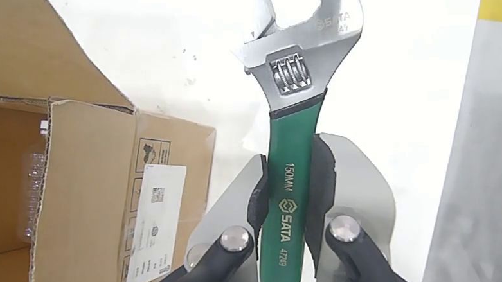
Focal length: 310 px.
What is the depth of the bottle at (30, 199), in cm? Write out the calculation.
Actual size ≈ 15.7 cm
Edge pixels: (27, 242), (35, 143)
Size in pixels = √((35 - 27)² + (242 - 143)²) = 99 px
Depth = focal length · actual size / size in pixels = 310 · 15.7 / 99 = 49.2 cm
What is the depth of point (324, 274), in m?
0.089
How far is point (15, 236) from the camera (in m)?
0.458
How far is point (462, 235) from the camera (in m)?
0.893
